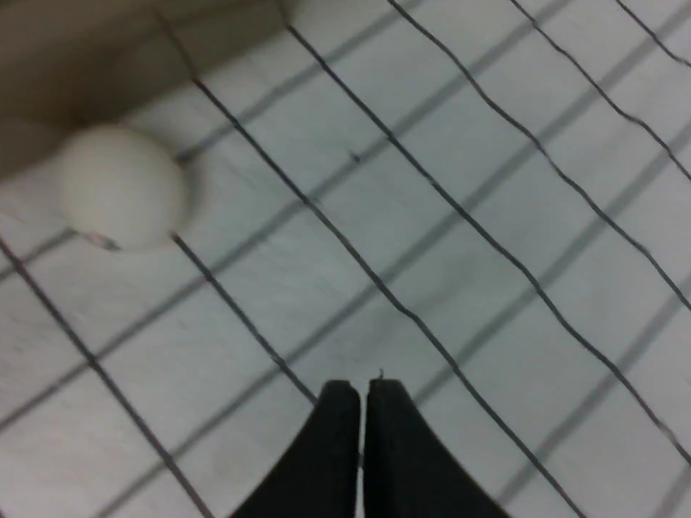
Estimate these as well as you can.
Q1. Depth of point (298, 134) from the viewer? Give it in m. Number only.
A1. 0.275

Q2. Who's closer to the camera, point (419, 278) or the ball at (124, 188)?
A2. ball at (124, 188)

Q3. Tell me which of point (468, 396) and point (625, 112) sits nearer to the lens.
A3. point (468, 396)

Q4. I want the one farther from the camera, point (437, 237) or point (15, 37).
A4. point (437, 237)

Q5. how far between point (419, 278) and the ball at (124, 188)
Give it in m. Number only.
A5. 0.122

